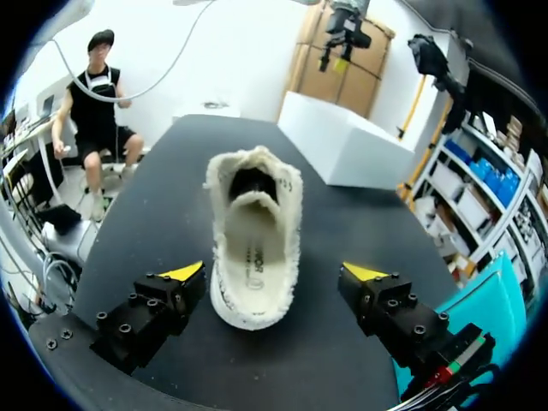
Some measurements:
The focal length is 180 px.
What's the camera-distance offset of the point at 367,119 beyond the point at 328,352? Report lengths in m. 1.262 metres
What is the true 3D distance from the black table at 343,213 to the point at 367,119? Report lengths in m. 1.518 metres
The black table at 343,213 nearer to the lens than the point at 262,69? yep
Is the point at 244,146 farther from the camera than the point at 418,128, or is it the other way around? the point at 418,128
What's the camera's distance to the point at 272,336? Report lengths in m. 0.139 metres
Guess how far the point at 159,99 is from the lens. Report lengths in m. 1.105 metres
